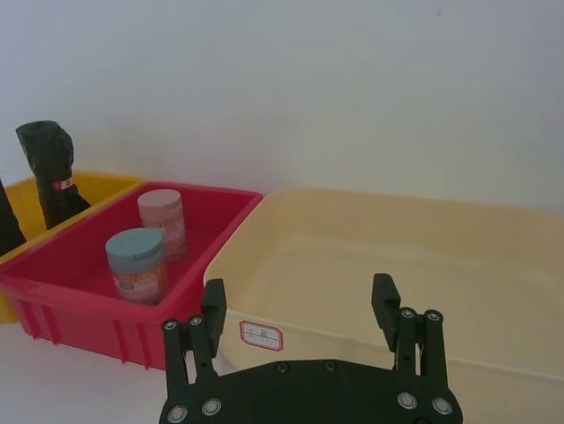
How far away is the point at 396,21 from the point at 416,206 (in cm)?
20.4

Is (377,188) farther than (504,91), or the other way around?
(377,188)

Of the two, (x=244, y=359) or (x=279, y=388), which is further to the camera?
(x=244, y=359)

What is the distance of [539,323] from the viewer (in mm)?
339

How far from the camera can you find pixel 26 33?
1.579 feet

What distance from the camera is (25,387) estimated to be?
0.938 feet

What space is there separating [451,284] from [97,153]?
1.725 feet

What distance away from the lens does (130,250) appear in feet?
1.01

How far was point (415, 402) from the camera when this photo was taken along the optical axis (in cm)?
10.0

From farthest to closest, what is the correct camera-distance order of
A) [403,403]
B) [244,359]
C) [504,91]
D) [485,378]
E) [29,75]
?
1. [29,75]
2. [504,91]
3. [244,359]
4. [485,378]
5. [403,403]

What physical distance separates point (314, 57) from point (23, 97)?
450 millimetres

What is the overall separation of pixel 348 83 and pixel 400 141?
91 millimetres

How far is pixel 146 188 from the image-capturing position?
481 mm

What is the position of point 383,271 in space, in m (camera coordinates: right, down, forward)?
(0.122, 0.071, 0.419)

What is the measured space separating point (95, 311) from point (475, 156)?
40.5 centimetres

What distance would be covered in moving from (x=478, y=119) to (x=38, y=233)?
1.935ft

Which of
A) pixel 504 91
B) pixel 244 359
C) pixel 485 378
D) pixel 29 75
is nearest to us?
pixel 485 378

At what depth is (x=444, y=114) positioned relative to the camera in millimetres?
381

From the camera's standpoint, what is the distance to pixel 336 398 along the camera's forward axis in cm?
10.3

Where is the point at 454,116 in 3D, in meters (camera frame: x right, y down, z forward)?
(0.188, -0.104, 0.379)

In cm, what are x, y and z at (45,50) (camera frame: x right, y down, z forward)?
(-32.9, -22.4, 48.5)

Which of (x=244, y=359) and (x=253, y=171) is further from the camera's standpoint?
(x=253, y=171)

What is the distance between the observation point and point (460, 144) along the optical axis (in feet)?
1.28
